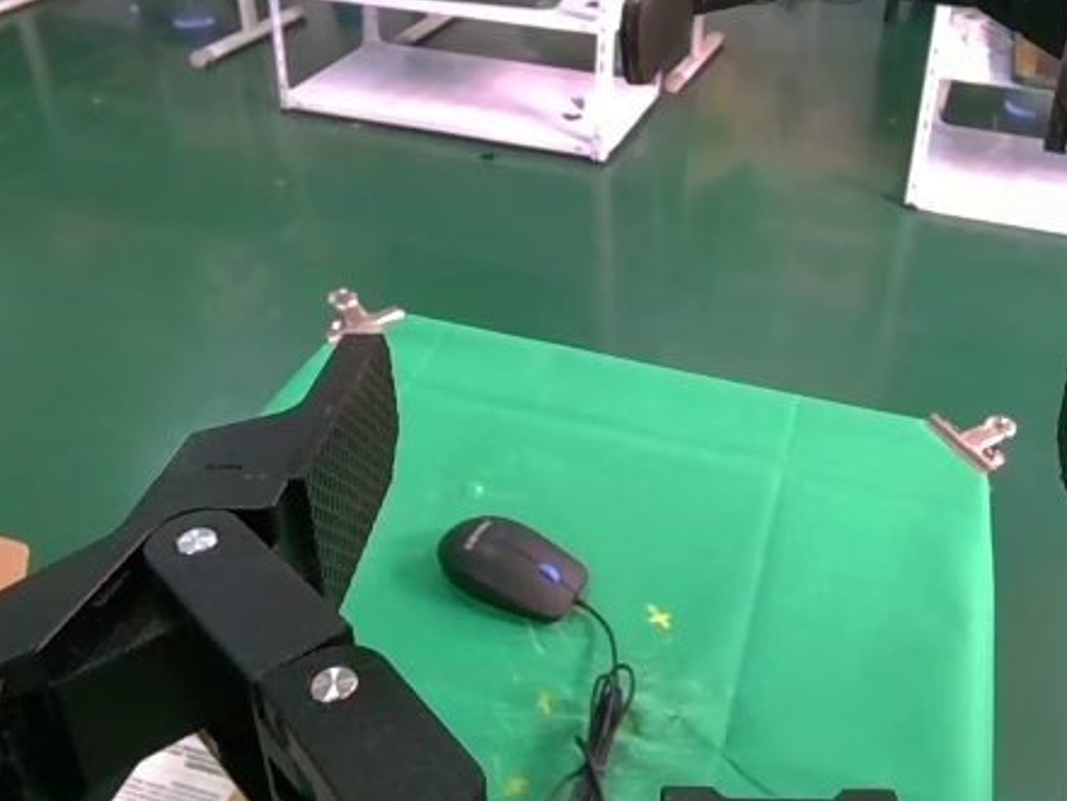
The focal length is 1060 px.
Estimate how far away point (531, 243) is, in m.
2.27
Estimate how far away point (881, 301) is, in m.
2.15
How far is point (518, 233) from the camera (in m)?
2.30
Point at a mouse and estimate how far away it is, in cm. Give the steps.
Location: (506, 565)
Edge pixels: (443, 536), (580, 597)
Apparent span = √((580 − 443)² + (597 − 536)²) = 150 px
True span ≈ 9.9 cm
Depth = focal length × true span ÷ apparent span = 1060 × 9.9 ÷ 150 = 70.0 cm
